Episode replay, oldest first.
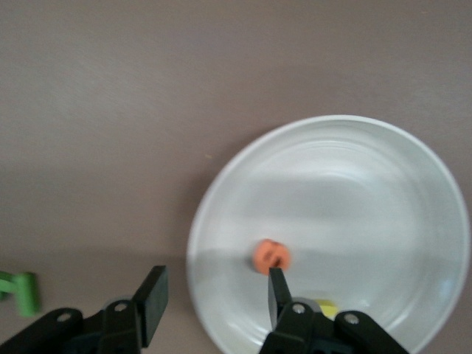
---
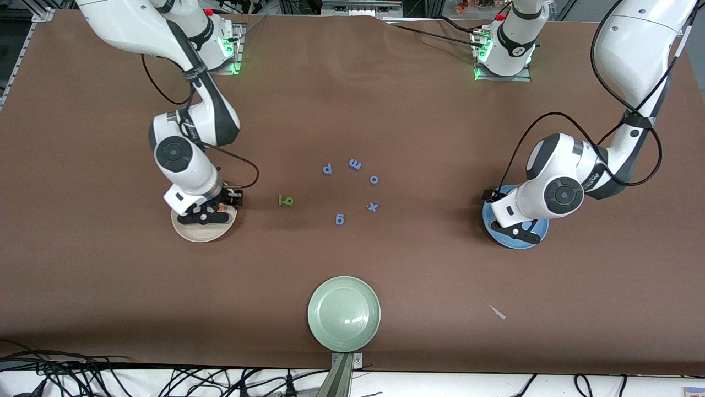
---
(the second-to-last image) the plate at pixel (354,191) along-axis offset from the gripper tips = 0.051 m
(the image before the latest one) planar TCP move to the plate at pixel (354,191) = Right by 0.097 m, then up by 0.044 m
